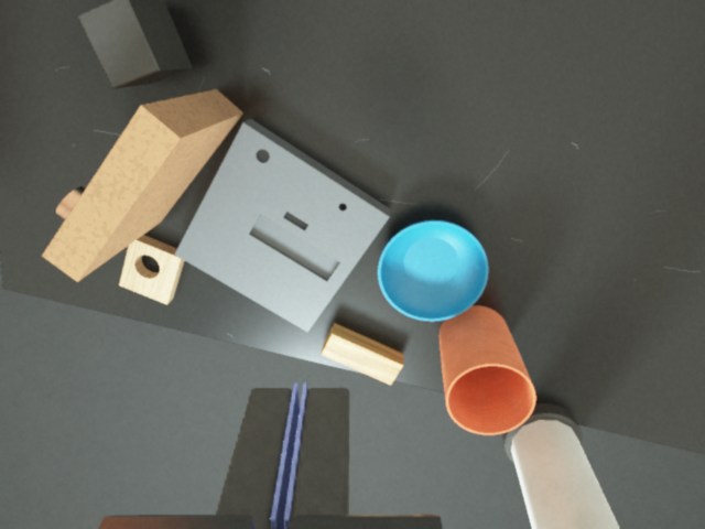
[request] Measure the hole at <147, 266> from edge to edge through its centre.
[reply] 28 mm
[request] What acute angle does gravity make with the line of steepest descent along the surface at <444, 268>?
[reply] 90°
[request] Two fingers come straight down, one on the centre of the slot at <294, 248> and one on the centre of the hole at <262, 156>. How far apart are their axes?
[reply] 96 mm
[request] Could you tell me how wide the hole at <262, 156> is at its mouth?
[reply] 13 mm
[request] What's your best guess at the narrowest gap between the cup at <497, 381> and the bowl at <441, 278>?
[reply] 10 mm
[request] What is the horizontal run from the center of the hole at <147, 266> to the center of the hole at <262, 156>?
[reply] 186 mm
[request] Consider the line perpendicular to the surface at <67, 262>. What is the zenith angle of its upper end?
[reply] 0°
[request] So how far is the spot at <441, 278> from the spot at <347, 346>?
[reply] 127 mm
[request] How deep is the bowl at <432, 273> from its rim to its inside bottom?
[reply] 27 mm
